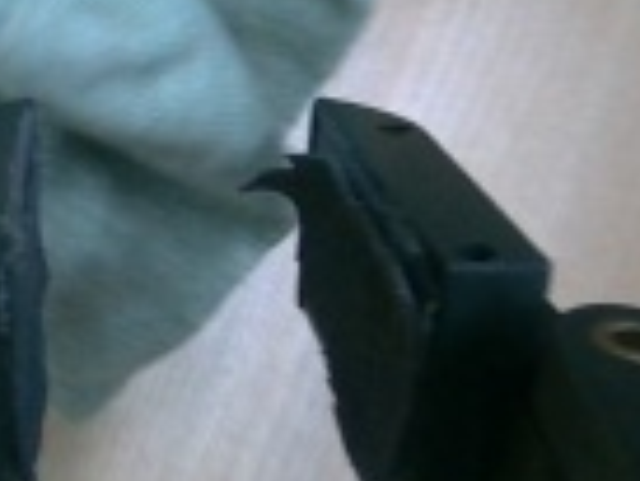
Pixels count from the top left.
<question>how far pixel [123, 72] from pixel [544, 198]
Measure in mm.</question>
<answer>92</answer>
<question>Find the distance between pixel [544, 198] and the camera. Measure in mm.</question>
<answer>168</answer>
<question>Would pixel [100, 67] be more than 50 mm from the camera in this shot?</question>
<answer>yep</answer>
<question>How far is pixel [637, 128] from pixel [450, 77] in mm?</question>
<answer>34</answer>
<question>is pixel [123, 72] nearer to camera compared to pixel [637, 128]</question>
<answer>yep</answer>
